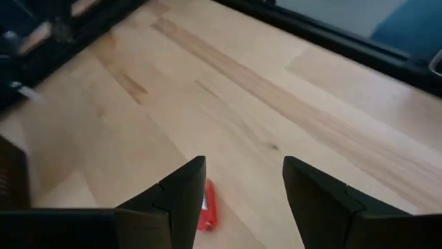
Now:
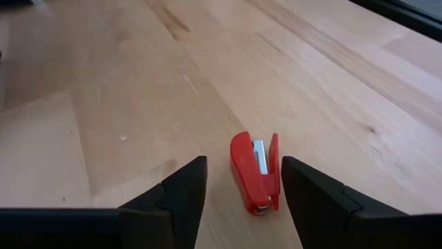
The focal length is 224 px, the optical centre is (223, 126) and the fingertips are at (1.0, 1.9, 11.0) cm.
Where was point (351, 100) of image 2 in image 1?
[262, 126]
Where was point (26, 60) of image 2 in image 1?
[43, 151]
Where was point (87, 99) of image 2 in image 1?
[93, 173]
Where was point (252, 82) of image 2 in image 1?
[196, 129]
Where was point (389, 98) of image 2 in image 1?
[288, 117]
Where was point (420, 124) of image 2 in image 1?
[309, 136]
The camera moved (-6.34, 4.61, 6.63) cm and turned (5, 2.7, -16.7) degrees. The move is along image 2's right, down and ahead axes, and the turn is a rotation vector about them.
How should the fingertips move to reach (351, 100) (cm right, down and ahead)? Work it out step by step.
Same point in image 1: (262, 126)
Lens distortion: small
Without the rotation = (262, 126) rotated by (-5, -2.7, 16.7) degrees = (247, 155)
Disparity in x = 247 - 351 = -104 px
Pixels from centre = 247 - 223 = 24 px
Depth = (focal length * move right - pixels from centre * move ahead) / disparity = (224 * (-6.34) - 24 * 6.63) / (-104) = (-1420.16 - 159.12) / (-104) = -1579.28 / (-104) = 15.2 cm
Right of the camera = (x - centre x) * depth / focal length = (351 - 223) * 15.2 / 224 = 8.7 cm
Down from the camera = (y - centre y) * depth / focal length = (100 - 126) * 15.2 / 224 = -1.8 cm
Offset = (right, down, depth) - fingertips = (8.7, -1.8, 15.2) - (1.0, 1.9, 11.0) = (7.7, -3.7, 4.2) cm
Between the fingers? no
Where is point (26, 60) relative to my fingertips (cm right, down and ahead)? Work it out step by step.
Same point in image 1: (43, 151)
Lens distortion: small
Without the rotation = (43, 151) rotated by (-5, -2.7, 16.7) degrees = (22, 115)
Disparity in y = 115 - 60 = 55 px
Pixels from centre = 115 - 126 = -11 px
Depth = (focal length * move down - pixels from centre * move ahead) / disparity = (224 * 4.61 - (-11) * 6.63) / 55 = (1032.64 - (-72.93)) / 55 = 1105.57 / 55 = 20.1 cm
Right of the camera ≈ -17.9 cm
Down from the camera ≈ -6.0 cm
Offset = (right, down, depth) - fingertips = (-17.9, -6.0, 20.1) - (1.0, 1.9, 11.0) = (-18.9, -7.9, 9.1) cm
Between the fingers? no
